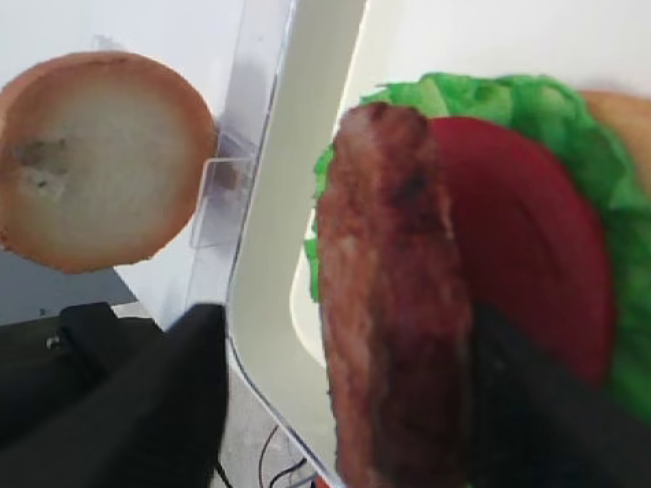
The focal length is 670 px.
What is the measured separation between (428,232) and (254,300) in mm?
166

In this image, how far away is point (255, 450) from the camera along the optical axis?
1898mm

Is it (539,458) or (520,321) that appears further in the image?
(520,321)

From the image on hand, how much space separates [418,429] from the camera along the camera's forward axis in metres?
0.11

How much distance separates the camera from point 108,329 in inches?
17.58

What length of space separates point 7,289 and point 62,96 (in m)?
0.73

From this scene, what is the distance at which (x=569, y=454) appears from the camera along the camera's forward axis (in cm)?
7.2

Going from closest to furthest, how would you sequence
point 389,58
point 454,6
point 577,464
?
point 577,464, point 454,6, point 389,58

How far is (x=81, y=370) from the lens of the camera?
1.423 ft

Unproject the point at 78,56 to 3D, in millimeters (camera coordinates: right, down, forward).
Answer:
(-92, -70, 250)

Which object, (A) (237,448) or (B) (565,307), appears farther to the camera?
(A) (237,448)

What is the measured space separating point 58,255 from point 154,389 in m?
0.20

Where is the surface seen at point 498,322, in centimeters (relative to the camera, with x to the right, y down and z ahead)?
(2.8, 1.3, 10.8)

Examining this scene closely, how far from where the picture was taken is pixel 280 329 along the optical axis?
0.911ft

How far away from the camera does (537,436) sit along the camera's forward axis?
0.263ft

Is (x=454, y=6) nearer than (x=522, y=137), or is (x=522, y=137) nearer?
(x=522, y=137)

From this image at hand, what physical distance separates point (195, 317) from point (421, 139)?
0.05 m

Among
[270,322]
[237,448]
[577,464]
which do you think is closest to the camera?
[577,464]

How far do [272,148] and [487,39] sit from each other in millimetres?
87

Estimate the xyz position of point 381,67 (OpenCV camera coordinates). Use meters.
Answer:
(0.019, -0.060, 0.225)

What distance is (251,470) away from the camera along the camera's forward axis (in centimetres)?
192.7

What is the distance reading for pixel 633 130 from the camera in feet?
0.48

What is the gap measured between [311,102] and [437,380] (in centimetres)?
15.1
